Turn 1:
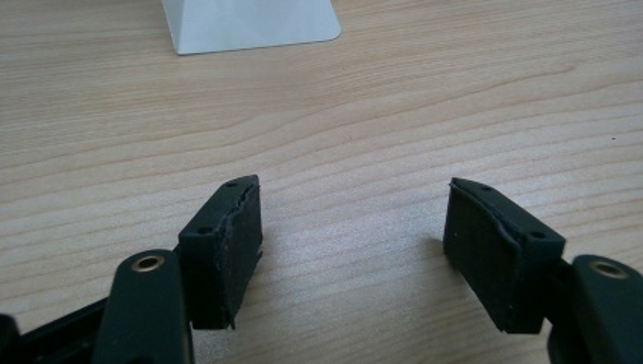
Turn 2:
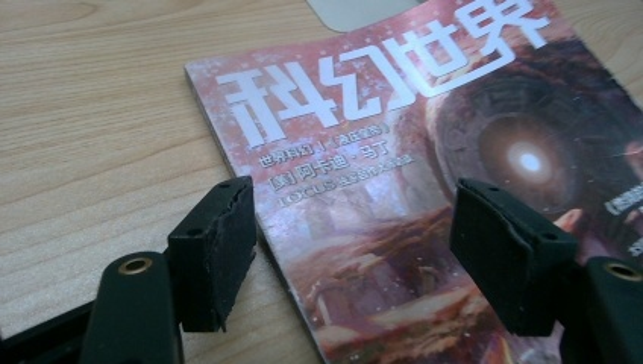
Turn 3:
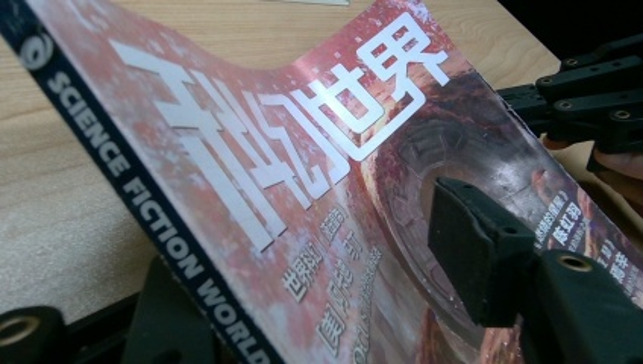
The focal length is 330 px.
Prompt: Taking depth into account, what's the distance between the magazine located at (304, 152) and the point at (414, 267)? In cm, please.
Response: 5.9 cm

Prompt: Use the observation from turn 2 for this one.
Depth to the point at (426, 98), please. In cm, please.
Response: 15.6 cm

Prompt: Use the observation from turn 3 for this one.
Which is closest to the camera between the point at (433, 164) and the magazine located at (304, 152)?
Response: the magazine located at (304, 152)

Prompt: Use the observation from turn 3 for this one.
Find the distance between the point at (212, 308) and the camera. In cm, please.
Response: 4.8 cm

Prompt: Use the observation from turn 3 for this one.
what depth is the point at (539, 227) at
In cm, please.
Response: 14.3 cm

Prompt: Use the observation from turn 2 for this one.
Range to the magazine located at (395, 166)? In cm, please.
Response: 13.4 cm

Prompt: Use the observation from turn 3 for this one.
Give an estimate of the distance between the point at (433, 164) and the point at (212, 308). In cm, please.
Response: 12.0 cm

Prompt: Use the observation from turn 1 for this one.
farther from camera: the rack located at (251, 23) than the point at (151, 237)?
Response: yep

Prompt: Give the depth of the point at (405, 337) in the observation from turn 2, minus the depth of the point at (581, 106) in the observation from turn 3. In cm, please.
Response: -6.3 cm

